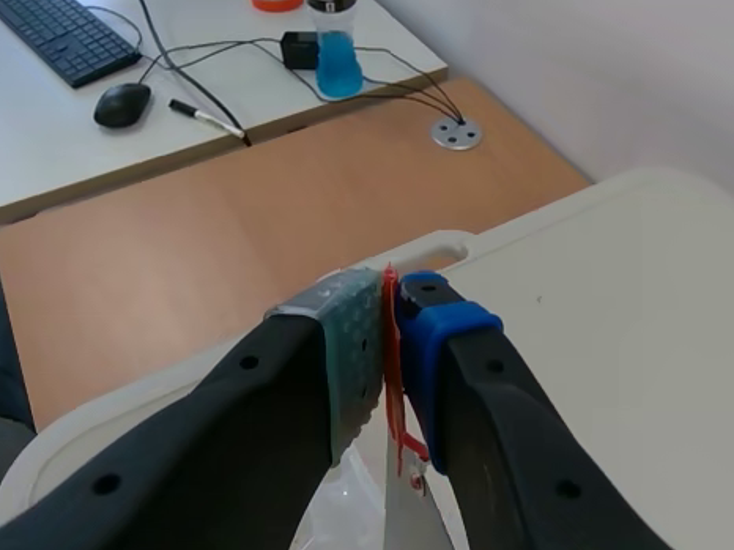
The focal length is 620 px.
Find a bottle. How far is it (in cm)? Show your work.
Position in the image: (333, 14)
Opposite edges: (311, 15), (353, 12)
Apparent size = √((353 - 311)² + (15 - 12)²) = 42 px
True size ≈ 5.8 cm
Distance = focal length × true size / apparent size = 620 × 5.8 / 42 = 85.6 cm
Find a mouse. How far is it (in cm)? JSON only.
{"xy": [122, 103], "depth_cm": 85.0}
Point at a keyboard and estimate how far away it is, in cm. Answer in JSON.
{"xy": [54, 21], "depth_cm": 99.5}
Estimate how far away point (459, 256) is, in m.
0.456
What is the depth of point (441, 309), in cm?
10.6
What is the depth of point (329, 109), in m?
0.909
